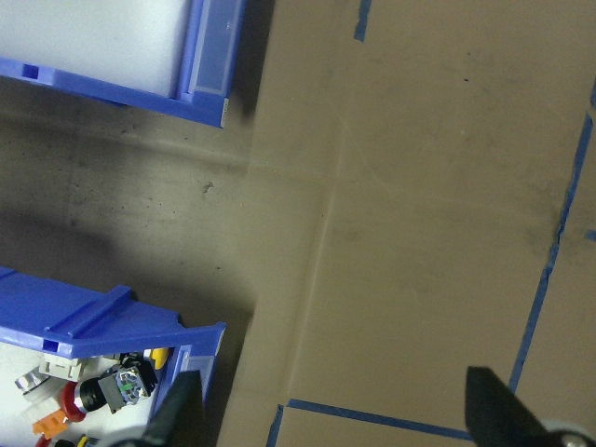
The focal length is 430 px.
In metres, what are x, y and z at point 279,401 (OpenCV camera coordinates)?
(-0.023, 0.188, 0.453)

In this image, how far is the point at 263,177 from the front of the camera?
417 mm

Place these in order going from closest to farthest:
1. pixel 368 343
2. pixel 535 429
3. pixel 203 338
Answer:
pixel 535 429, pixel 203 338, pixel 368 343

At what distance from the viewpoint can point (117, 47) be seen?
1.285 feet

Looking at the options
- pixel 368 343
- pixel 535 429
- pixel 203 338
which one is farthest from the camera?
pixel 368 343

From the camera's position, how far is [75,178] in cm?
41.5

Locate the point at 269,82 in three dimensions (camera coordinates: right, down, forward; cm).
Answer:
(-3.0, -13.2, 40.3)

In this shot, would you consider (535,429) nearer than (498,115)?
Yes

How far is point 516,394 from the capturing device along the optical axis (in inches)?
17.87

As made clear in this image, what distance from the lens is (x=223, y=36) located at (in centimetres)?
35.7

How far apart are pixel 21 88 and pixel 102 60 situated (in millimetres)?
82

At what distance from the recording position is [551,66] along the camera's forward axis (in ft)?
1.324

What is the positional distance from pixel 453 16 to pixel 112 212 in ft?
1.222

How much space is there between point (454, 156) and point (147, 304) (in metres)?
0.336

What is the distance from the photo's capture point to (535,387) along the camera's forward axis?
453mm

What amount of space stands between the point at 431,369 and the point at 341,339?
10.0 cm

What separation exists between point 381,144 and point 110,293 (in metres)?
0.294

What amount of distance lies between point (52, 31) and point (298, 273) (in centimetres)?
31.8

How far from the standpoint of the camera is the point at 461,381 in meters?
0.451

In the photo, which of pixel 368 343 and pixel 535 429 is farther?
pixel 368 343

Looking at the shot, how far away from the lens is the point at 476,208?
1.388ft

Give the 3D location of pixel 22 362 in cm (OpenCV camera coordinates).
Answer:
(-27.4, 13.7, 42.1)
